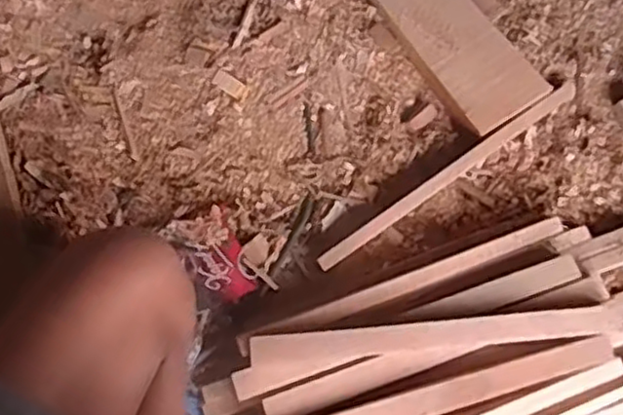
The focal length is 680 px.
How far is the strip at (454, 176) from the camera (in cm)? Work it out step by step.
Endpoints: (319, 266), (575, 85)
Real size ≈ 32.9 cm
Size in pixels = √((575 − 319)² + (266 − 85)²) = 314 px
Distance = focal length × real size ÷ size in pixels = 680 × 32.9 ÷ 314 = 71.2 cm
